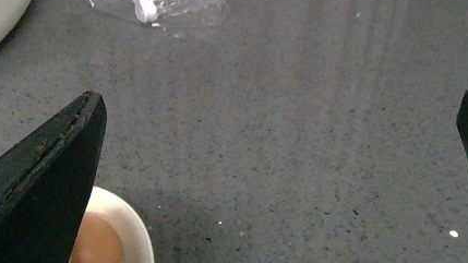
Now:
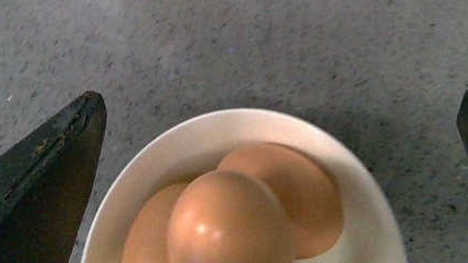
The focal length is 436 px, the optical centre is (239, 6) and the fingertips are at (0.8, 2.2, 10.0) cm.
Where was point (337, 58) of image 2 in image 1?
[128, 153]
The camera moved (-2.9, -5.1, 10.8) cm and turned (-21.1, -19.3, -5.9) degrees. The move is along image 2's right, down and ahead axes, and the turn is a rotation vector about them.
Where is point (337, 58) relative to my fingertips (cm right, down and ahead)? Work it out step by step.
Same point in image 1: (128, 153)
Lens distortion: small
With the camera's turn undone = (128, 153) rotated by (21.1, 19.3, 5.9) degrees = (275, -19)
Disparity in y = -19 - 58 = -77 px
Pixels from centre = -19 - 6 = -25 px
Depth = (focal length × move down - pixels from centre × move ahead) / disparity = (436 × (-5.1) - (-25) × 10.8) / (-77) = (-2223.6 - (-270)) / (-77) = -1953.6 / (-77) = 25.4 cm
Right of the camera = (x - centre x) × depth / focal length = (337 - 239) × 25.4 / 436 = 5.7 cm
Down from the camera = (y - centre y) × depth / focal length = (58 - 6) × 25.4 / 436 = 3.0 cm
From the fingertips = (right, down, depth) - fingertips = (5.7, 3.0, 25.4) - (0.8, 2.2, 10.0) = (4.9, 0.8, 15.4) cm
Between the fingers? no
